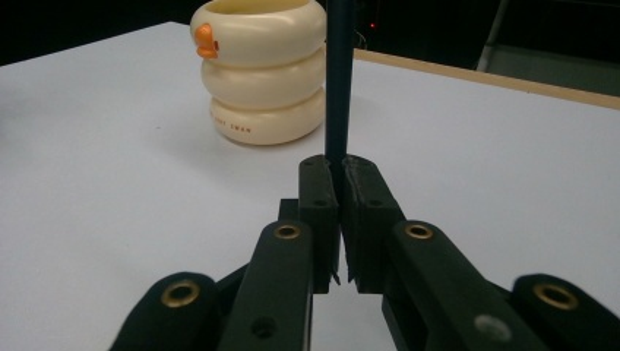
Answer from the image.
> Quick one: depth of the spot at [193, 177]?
Around 9.2 inches.
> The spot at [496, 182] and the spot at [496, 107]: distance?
About 4.8 inches.
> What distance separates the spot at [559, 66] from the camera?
52.0 inches, roughly.
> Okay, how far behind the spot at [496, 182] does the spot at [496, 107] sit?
It's 3.4 inches farther away.
